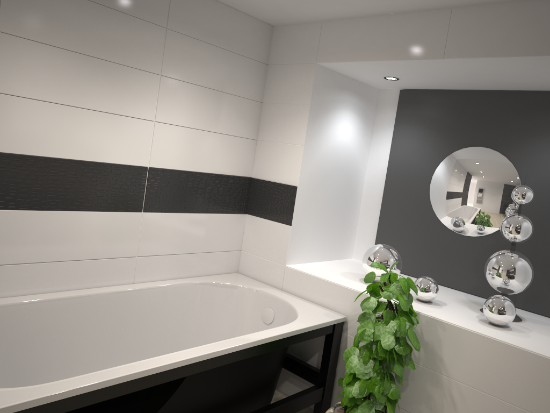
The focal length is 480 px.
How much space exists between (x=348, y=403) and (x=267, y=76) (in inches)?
88.6

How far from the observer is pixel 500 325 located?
101 inches

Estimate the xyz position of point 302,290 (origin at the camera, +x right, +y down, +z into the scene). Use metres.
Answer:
(0.18, 0.67, 3.20)

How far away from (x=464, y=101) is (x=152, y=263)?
2402 mm

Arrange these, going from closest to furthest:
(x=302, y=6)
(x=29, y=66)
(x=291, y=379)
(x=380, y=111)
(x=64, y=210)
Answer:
(x=29, y=66), (x=64, y=210), (x=302, y=6), (x=291, y=379), (x=380, y=111)

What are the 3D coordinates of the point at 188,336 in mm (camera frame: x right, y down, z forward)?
(-579, 973, 3175)

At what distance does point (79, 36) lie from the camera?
97.9 inches

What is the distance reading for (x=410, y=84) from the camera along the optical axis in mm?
3452

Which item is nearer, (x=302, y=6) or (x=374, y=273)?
(x=374, y=273)

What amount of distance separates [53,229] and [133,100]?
844 mm

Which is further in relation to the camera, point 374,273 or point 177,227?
point 177,227

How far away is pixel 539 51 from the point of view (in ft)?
7.54

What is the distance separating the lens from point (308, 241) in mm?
3460

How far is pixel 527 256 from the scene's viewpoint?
304cm

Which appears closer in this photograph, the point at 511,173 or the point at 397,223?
the point at 511,173

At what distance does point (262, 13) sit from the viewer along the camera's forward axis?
3.24 meters

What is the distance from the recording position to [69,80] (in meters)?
2.48

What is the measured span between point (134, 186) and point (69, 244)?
0.49 meters

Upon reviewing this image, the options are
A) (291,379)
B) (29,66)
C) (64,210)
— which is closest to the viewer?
(29,66)

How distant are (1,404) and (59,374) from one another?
3.68 feet

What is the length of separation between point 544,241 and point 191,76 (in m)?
2.45

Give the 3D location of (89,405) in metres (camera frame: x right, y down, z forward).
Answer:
(-0.68, 0.78, 1.74)

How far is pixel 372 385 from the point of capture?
2429 mm
